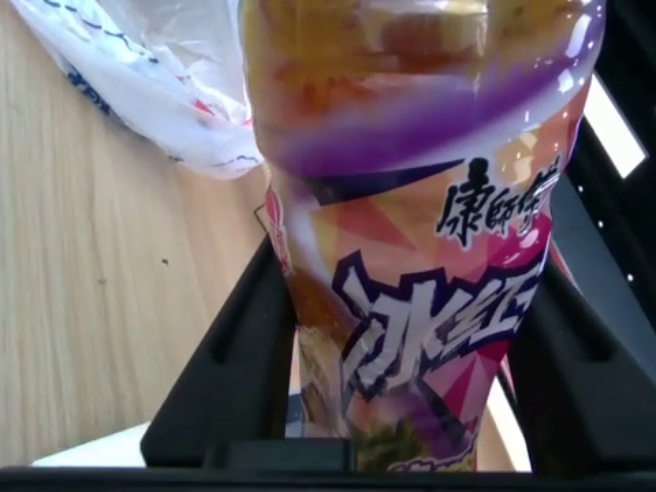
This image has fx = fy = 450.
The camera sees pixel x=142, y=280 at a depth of 9.9 in.
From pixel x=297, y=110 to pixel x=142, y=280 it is 8.3 in.
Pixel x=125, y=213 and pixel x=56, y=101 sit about 2.6 in from each other.
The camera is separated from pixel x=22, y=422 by 6.1 in.
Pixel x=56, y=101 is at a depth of 9.7 in.
